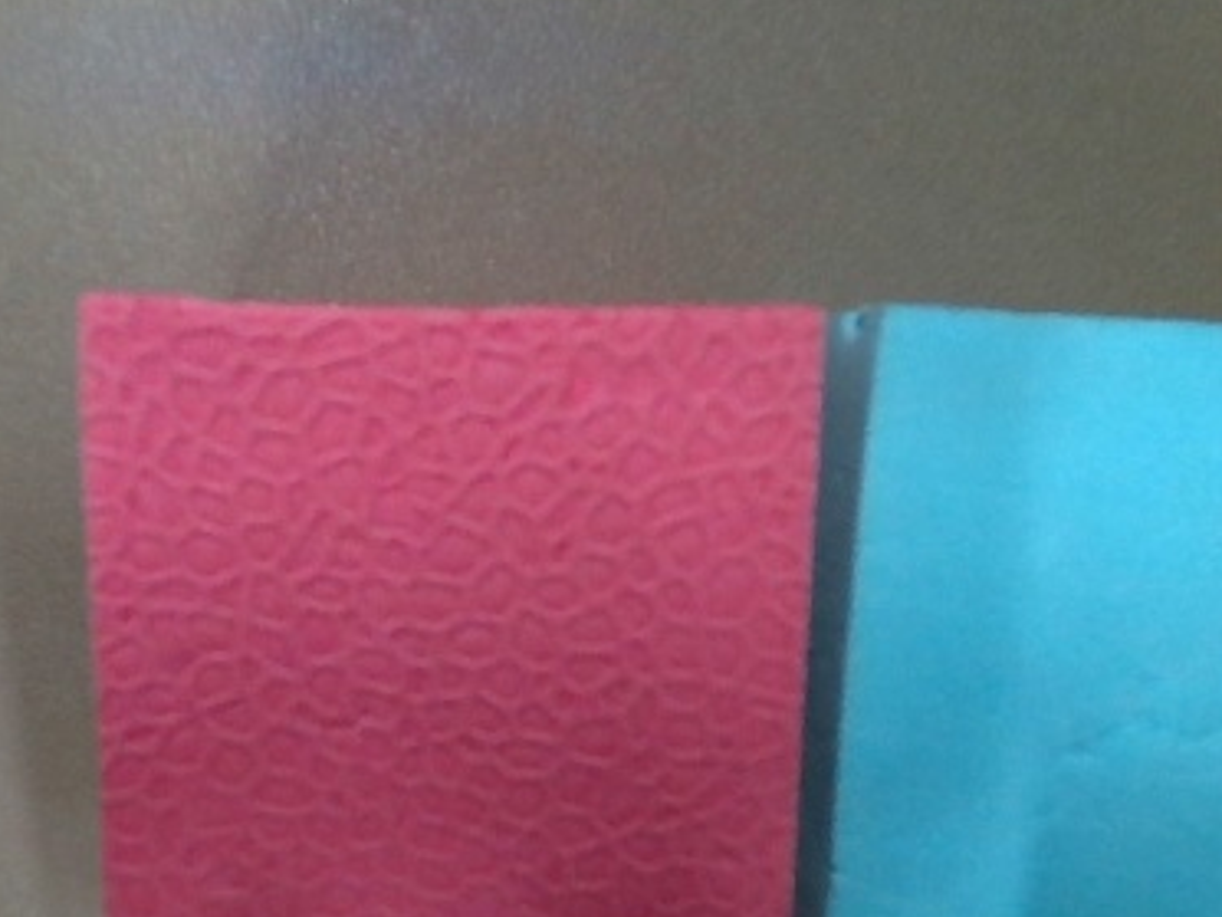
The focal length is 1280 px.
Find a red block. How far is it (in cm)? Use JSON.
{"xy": [448, 583], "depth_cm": 10.3}
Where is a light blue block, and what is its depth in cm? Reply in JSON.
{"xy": [1177, 589], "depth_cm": 10.5}
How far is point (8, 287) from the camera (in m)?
0.155
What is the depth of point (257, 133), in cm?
15.3
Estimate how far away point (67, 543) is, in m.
0.162
